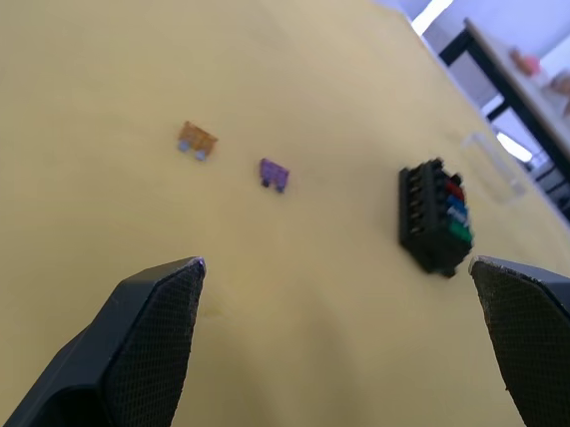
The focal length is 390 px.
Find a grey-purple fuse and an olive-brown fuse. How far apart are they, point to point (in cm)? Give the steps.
Grey-purple fuse: pixel (273, 175), depth: about 22.7 cm
Olive-brown fuse: pixel (198, 141), depth: about 20.8 cm
Gap across the image: about 4.1 cm
Depth gap = 22.7 - 20.8 = 1.9 cm
Total distance = sqrt(gap across the image^2 + depth gap^2) = sqrt(4.1^2 + 1.9^2) = 4.5 cm
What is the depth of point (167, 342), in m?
0.076
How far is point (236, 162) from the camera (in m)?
0.225
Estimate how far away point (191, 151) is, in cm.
21.0
